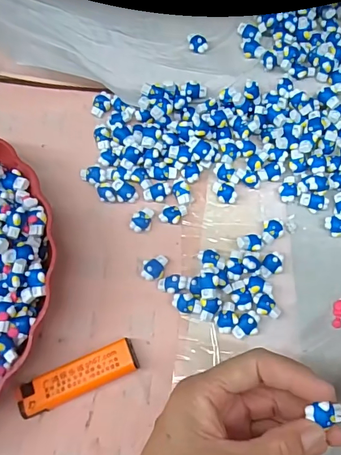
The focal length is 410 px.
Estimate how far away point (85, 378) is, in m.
0.28
